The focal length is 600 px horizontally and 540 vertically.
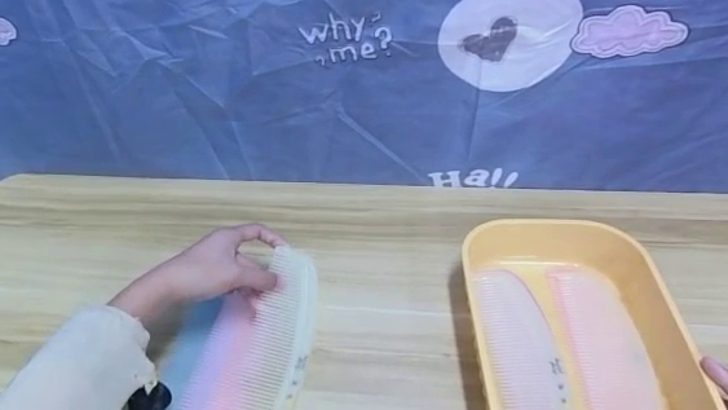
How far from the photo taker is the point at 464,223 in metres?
0.68

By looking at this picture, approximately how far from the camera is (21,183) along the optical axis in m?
0.68

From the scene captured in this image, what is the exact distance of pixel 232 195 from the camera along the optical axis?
2.279 feet

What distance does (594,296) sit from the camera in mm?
587

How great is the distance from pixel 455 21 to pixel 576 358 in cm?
34.0

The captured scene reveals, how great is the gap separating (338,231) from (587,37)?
0.32 m

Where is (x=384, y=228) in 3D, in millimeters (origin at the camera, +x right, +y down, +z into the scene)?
(21, 27, 665)

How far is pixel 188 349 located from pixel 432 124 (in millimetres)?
346

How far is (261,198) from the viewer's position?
2.269ft

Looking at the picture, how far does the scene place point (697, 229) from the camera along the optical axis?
669 mm

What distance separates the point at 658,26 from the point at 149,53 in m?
0.47

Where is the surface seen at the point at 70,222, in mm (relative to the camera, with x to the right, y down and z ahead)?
(-326, 22, 643)

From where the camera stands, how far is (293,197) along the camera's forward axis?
695 mm

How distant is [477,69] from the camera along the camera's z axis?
0.58 meters

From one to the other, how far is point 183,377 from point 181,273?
105mm

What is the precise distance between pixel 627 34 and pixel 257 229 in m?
0.39

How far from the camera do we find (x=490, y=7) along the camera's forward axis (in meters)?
0.52

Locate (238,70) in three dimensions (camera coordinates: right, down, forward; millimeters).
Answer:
(-126, -150, 580)
